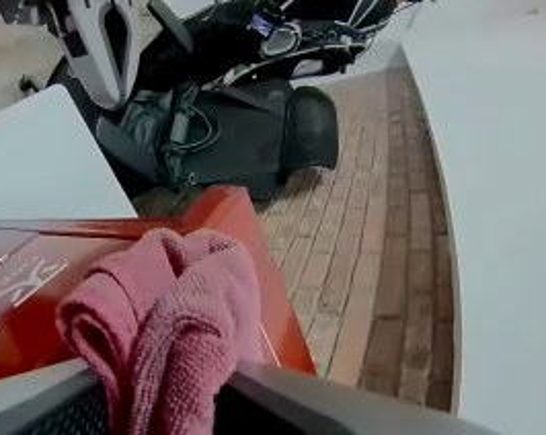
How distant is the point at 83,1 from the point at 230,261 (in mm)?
241

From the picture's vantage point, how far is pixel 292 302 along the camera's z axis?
0.702m

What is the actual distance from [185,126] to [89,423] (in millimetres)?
1138

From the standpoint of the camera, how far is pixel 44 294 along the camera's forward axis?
0.147m

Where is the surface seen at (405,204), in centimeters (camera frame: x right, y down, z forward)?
(36.4, -3.3, 87.9)

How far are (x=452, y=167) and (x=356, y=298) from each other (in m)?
0.359

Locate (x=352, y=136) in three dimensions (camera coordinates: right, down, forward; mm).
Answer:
(342, -335, 1338)

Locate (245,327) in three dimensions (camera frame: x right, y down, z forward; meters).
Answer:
(-0.008, 0.038, 0.107)

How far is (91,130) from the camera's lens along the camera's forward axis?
2.163ft

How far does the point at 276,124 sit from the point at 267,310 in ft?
3.249

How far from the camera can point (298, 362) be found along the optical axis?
0.803ft

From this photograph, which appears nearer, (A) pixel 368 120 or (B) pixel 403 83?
(A) pixel 368 120

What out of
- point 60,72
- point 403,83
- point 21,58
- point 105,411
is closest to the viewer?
point 105,411

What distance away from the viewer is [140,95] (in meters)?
1.142

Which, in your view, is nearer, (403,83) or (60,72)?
(60,72)

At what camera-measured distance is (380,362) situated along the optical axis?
0.541 m

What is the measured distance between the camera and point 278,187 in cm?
100.7

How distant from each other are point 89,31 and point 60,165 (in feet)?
1.526

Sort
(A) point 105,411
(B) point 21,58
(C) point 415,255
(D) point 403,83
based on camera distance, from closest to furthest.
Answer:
1. (A) point 105,411
2. (C) point 415,255
3. (B) point 21,58
4. (D) point 403,83

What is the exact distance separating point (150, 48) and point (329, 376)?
3.972 feet

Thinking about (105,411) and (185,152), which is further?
(185,152)

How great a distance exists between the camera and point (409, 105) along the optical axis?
142.8 cm

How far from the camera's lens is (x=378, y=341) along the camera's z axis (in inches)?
22.63
